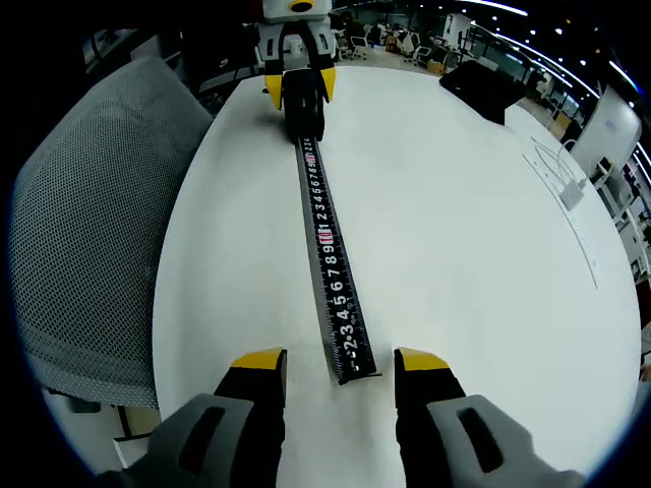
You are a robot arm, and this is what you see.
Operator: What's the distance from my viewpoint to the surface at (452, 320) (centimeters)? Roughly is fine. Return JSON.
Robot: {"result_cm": 14}
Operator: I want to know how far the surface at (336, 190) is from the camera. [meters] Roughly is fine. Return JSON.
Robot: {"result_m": 0.20}
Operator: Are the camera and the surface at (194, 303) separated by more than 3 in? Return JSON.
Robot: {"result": true}
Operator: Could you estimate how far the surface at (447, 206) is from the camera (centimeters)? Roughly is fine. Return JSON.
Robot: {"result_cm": 19}
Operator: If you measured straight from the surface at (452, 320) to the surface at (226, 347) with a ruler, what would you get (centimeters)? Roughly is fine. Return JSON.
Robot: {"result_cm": 17}
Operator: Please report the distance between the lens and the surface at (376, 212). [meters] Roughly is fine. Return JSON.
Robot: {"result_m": 0.19}
